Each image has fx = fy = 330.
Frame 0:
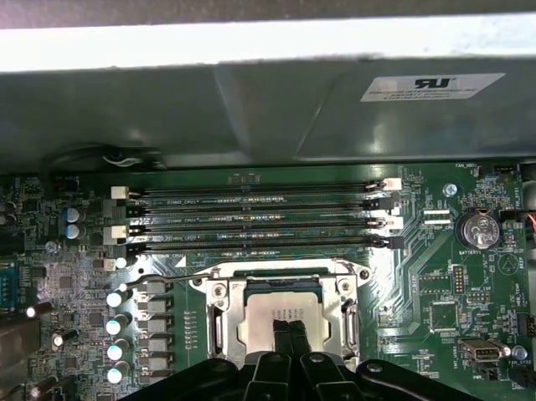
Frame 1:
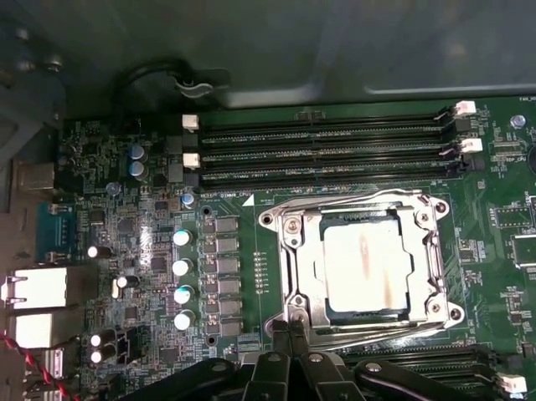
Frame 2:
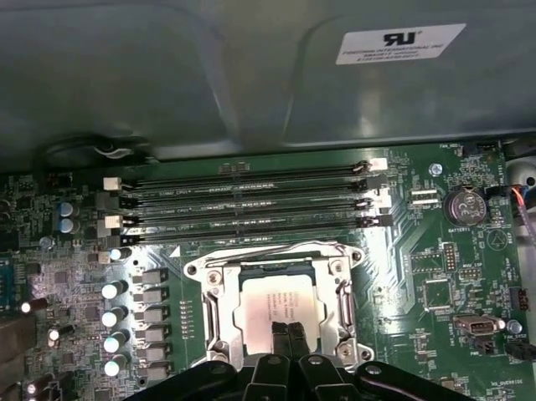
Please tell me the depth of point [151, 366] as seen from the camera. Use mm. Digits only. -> 179
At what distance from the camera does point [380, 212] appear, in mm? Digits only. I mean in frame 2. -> 180
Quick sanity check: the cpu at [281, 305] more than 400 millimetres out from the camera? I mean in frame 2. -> No
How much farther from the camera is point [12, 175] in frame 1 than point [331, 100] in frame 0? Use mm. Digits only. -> 58
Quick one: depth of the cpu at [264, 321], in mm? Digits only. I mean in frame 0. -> 178
